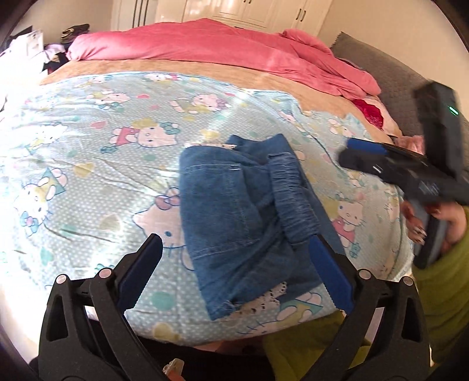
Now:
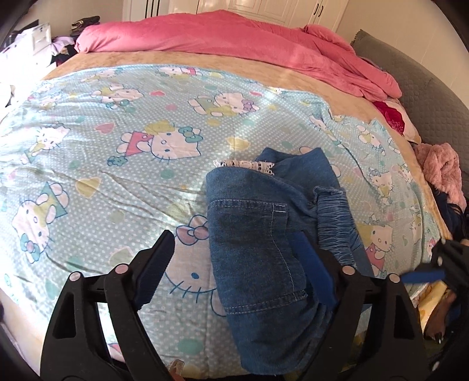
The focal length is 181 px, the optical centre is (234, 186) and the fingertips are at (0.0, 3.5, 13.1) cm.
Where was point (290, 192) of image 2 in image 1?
[245, 161]
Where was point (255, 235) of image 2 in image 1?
[215, 191]
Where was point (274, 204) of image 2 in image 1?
[230, 165]
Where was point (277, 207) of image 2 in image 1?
[233, 167]
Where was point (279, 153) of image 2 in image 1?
[245, 139]
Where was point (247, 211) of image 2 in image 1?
[208, 171]
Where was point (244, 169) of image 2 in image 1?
[208, 146]
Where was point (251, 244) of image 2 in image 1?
[212, 198]
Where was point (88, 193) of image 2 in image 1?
[83, 174]
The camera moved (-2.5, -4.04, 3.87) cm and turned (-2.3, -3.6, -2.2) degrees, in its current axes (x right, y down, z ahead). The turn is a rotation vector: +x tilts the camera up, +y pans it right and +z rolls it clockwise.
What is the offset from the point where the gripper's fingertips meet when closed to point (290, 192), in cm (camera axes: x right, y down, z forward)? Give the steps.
In image 1: (245, 161)
Lens distortion: small
Without the rotation = (245, 161) rotated by (2.3, 3.6, 2.2) degrees = (258, 154)
Parallax in y = 154 - 192 = -38 px
Pixels from centre = 154 - 186 = -32 px
Depth = (focal length · move down - pixels from centre · move ahead) / parallax = (181 · (-4.04) - (-32) · 3.87) / (-38) = (-731.24 - (-123.84)) / (-38) = -607.4 / (-38) = 16.0 cm
Right of the camera ≈ 5.2 cm
Down from the camera ≈ 0.6 cm
From the fingertips = (right, down, depth) - fingertips = (5.2, 0.6, 16.0) - (0.0, 3.5, 13.1) = (5.2, -2.9, 2.9) cm
If I closed now, would that point be between the fingertips? no
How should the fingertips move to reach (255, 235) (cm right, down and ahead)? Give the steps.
In image 1: (215, 191)
Lens distortion: small
Without the rotation = (215, 191) rotated by (2.3, 3.6, 2.2) degrees = (226, 183)
Parallax in y = 183 - 235 = -52 px
Pixels from centre = 183 - 186 = -3 px
Depth = (focal length · move down - pixels from centre · move ahead) / parallax = (181 · (-4.04) - (-3) · 3.87) / (-52) = (-731.24 - (-11.61)) / (-52) = -719.63 / (-52) = 13.8 cm
Right of the camera = (x - centre x) · depth / focal length = (255 - 234) · 13.8 / 181 = 1.6 cm
Down from the camera = (y - centre y) · depth / focal length = (235 - 186) · 13.8 / 181 = 3.7 cm
From the fingertips = (right, down, depth) - fingertips = (1.6, 3.7, 13.8) - (0.0, 3.5, 13.1) = (1.6, 0.2, 0.7) cm
If I closed now, would that point be between the fingertips? maybe
